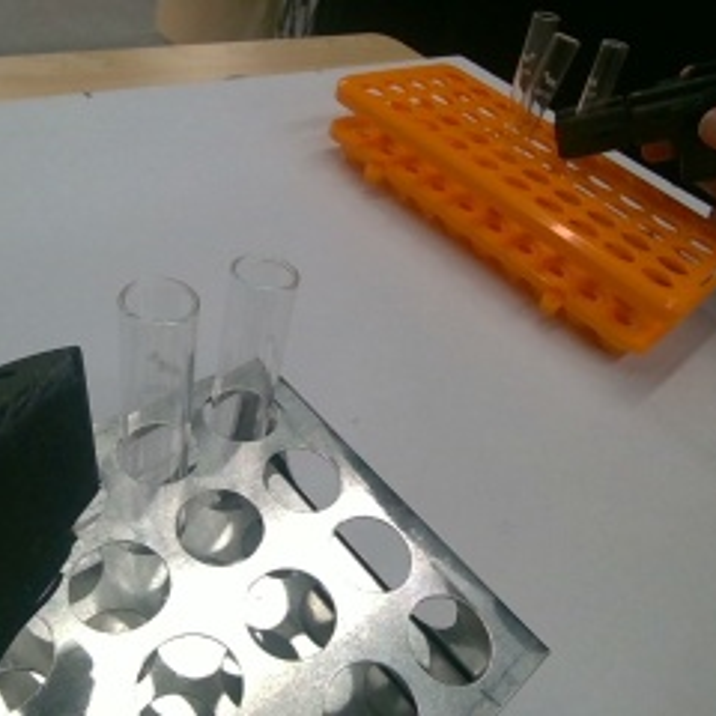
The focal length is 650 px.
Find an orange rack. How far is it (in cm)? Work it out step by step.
Position in the image: (613, 252)
Endpoints: (338, 85), (694, 308)
Apparent span = sqrt((694 - 338)^2 + (308 - 85)^2) = 420 px
True span ≈ 24.0 cm
Distance from the camera = focal length * true span / apparent span = 650 * 24.0 / 420 = 37.1 cm
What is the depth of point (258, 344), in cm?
14.7
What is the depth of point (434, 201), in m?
0.382
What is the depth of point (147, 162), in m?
0.368
